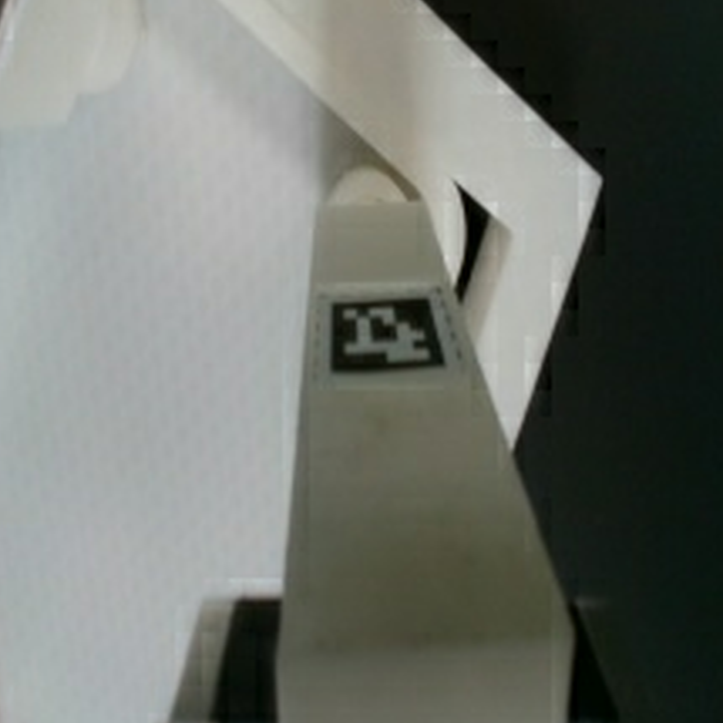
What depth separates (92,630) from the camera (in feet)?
0.694

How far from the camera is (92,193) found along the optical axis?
186 mm

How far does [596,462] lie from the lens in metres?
0.205

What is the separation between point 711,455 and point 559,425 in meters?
0.060

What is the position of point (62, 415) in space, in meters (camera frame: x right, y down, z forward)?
(-0.111, 0.011, 0.199)

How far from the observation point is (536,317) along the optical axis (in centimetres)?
16.8

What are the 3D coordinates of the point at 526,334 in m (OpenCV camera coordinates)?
(0.053, -0.005, 0.169)

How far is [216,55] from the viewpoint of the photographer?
0.588 ft

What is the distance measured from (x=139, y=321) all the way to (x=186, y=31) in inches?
2.36

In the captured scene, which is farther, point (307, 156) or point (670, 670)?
point (670, 670)

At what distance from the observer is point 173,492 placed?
0.203 m

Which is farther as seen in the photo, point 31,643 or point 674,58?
point 31,643

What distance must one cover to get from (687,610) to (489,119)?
0.147 m

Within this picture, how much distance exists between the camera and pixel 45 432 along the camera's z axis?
7.86 inches

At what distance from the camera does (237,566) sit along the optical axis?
0.208m

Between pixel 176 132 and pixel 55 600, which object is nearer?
pixel 176 132

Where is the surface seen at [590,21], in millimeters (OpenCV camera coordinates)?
(78, -65, 181)

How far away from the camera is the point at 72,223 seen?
187 millimetres

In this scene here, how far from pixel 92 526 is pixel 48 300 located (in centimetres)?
5.0

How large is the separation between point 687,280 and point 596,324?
3.4cm

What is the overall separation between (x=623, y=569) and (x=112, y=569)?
0.201 metres
